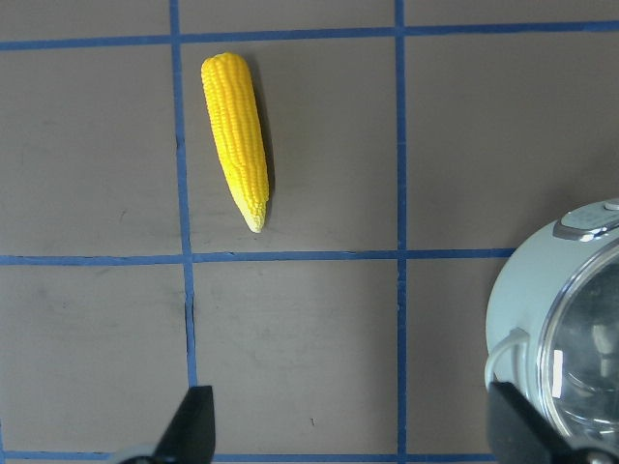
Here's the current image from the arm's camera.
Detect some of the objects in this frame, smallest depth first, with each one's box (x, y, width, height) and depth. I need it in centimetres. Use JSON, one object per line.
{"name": "white pot with glass lid", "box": [486, 199, 133, 250], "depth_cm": 36.5}
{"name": "yellow toy corn", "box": [201, 52, 68, 181], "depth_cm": 43.9}

